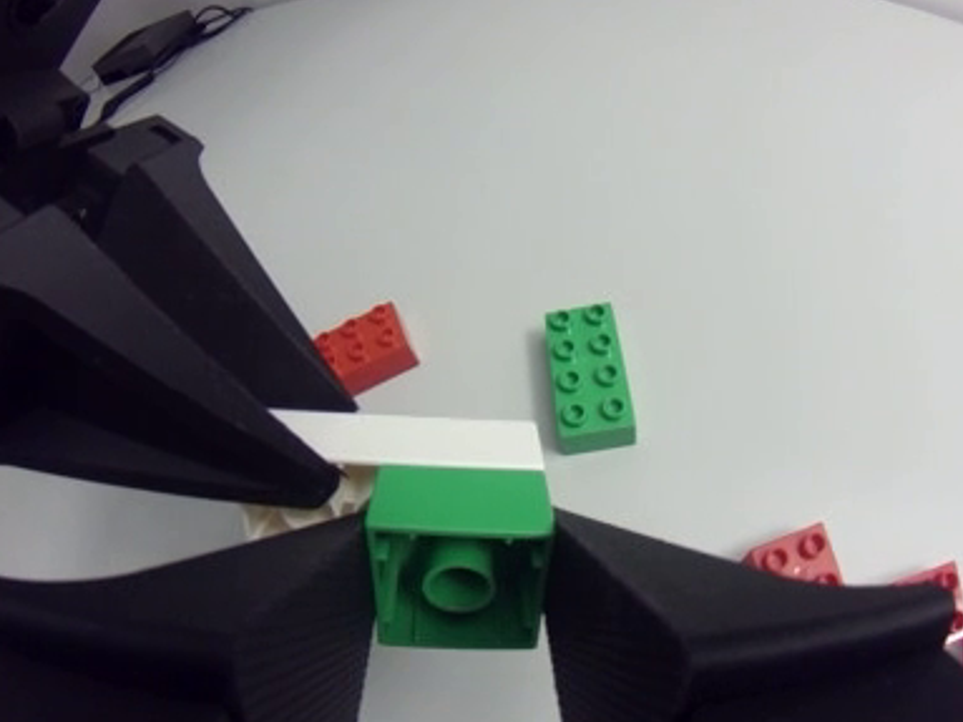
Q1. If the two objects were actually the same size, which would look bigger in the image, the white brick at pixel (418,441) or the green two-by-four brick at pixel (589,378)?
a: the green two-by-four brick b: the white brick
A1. b

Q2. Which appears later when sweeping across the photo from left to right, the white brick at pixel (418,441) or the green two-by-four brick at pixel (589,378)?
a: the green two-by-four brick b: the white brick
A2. a

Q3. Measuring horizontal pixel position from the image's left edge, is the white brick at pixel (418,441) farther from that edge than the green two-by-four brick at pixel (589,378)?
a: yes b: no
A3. b

